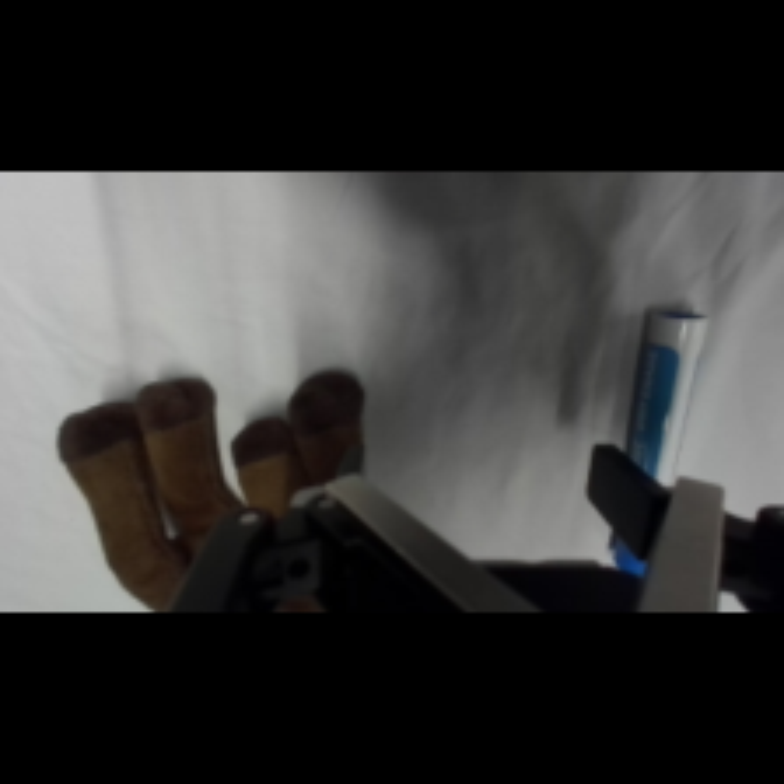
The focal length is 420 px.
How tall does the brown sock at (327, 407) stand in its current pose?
I'd say 22 mm.
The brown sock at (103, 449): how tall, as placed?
Its top is 43 mm up.
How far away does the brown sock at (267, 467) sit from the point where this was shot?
The camera is 179 mm from the brown sock at (267, 467).
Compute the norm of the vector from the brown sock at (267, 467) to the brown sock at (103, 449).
Close to 66 mm.
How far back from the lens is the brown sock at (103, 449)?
Somewhere near 172 mm.
